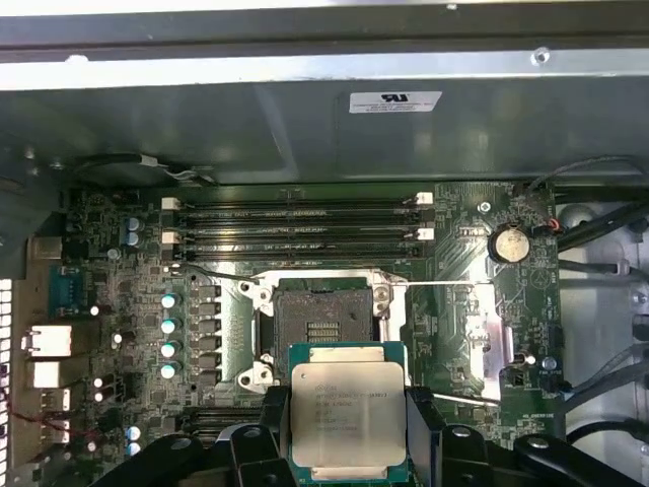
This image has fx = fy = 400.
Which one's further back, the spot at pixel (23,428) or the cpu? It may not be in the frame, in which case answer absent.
spot at pixel (23,428)
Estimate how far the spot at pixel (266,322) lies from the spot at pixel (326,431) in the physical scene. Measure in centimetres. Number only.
10.0
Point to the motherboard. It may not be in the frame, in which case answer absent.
(121,254)
